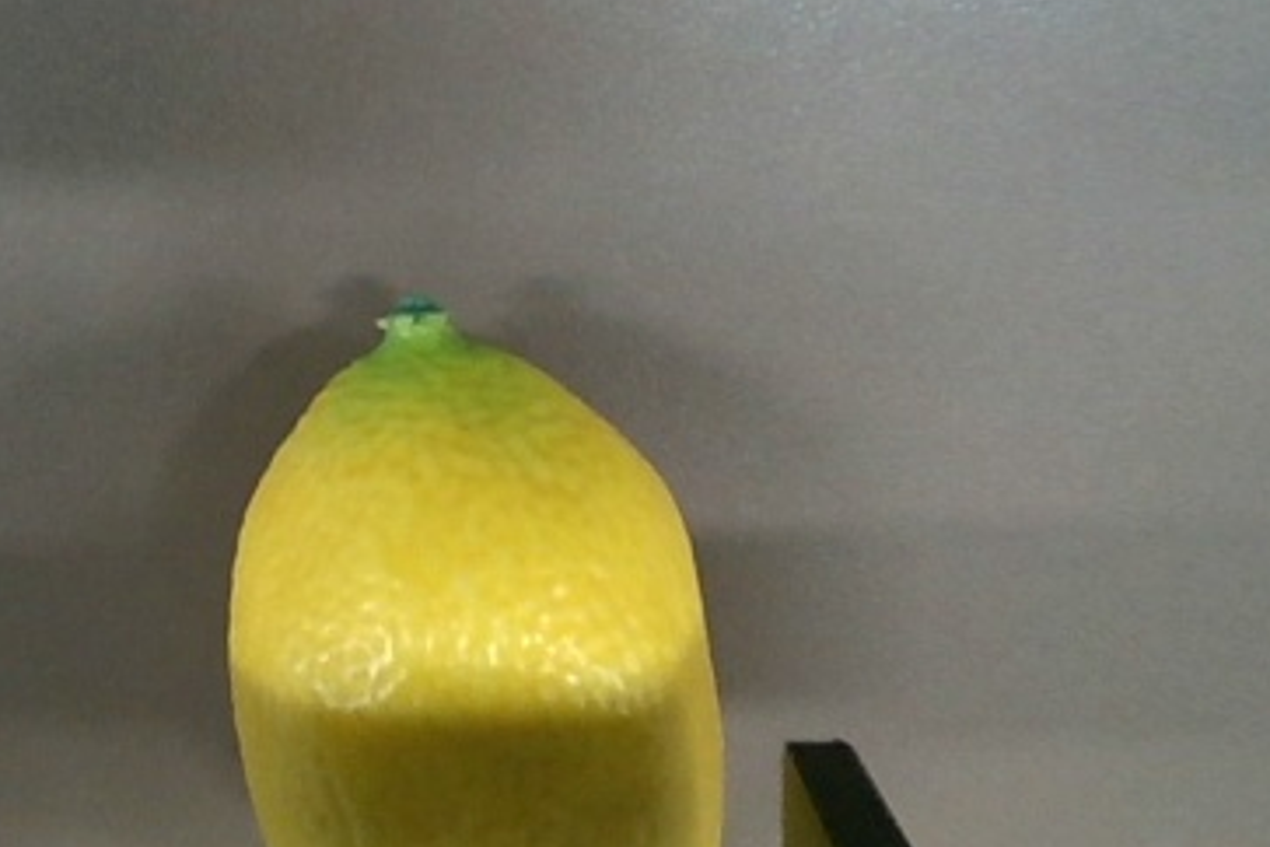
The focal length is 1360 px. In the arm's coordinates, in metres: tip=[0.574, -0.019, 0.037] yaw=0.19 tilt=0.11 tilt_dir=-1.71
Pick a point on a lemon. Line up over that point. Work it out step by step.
Lemon: at (463, 673)
Going straight down, the gripper lands at: (387, 764)
Error right in the picture ~ 0.010 m
Error up in the picture ~ 0.020 m
Picture right, in the arm's axes = (cos(yaw), sin(yaw)) = (cos(0.19), sin(0.19)) = (0.982, 0.189)
Picture up, in the arm's axes = (-sin(yaw), cos(yaw)) = (-0.189, 0.982)
Move = error right * picture right + error up * picture up = 0.010 * (0.982, 0.189) + 0.020 * (-0.189, 0.982) = (0.006, 0.022) m
New position = tip + move = (0.574, -0.019) + (0.006, 0.022) = (0.580, 0.003) m
Length of the move = sqrt(0.006**2 + 0.022**2) = 0.023 m
Lined up before the move (within 0.02 m)? 0.023 >= 0.02, so no
